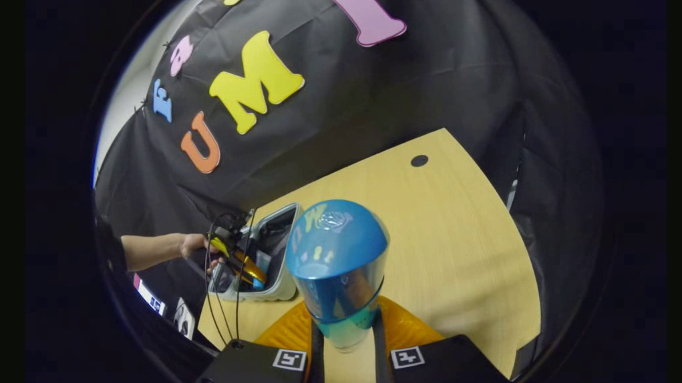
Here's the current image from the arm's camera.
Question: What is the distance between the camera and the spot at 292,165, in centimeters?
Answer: 92.1 cm.

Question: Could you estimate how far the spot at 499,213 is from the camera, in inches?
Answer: 15.4 in.

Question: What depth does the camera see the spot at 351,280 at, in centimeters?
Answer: 6.8 cm.

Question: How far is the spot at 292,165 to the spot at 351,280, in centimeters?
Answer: 89.3 cm.

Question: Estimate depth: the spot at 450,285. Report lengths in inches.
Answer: 13.5 in.

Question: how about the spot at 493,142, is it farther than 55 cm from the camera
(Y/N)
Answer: Y.

